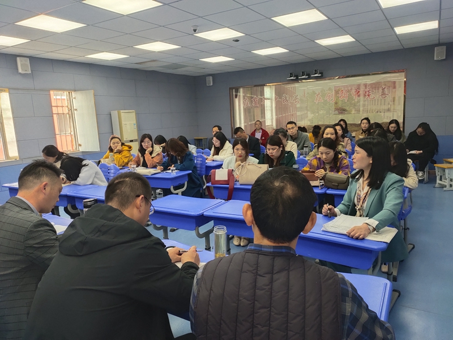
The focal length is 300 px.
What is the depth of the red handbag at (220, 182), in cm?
298.2
